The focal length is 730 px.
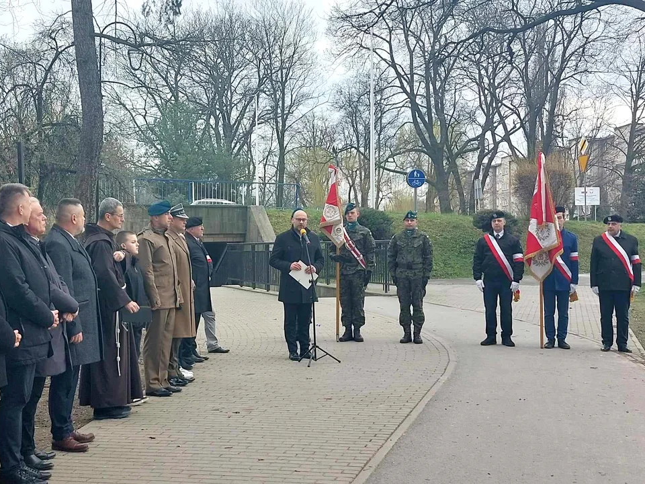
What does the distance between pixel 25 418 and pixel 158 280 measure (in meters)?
2.63

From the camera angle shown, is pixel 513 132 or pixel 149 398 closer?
pixel 149 398

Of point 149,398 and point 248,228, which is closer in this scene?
point 149,398

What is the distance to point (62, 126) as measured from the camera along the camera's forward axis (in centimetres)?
1422

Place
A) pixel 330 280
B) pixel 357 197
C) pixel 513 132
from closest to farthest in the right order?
1. pixel 330 280
2. pixel 513 132
3. pixel 357 197

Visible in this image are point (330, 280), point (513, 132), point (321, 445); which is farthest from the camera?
point (513, 132)

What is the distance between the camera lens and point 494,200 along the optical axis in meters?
66.6

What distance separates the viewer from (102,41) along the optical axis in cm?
1184

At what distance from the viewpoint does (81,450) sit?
18.4 feet

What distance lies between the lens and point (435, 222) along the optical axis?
109ft

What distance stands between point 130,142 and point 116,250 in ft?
67.2

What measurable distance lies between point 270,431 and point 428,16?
14.3 meters

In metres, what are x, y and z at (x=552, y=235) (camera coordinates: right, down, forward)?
(3.48, -0.10, 10.97)

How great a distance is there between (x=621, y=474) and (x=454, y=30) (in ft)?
49.7

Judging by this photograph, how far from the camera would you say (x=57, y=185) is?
46.5 feet

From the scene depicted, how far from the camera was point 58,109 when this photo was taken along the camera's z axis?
606 inches

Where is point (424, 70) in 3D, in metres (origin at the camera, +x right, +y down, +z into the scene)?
(5.23, -8.79, 37.32)

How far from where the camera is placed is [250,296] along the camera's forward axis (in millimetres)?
19575

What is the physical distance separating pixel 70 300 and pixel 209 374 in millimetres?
3947

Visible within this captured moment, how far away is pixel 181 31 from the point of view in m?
12.9

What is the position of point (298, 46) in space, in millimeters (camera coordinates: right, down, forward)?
(-1382, -11347, 42061)

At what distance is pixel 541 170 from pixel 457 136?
3201 centimetres

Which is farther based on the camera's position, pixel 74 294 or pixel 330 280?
pixel 330 280
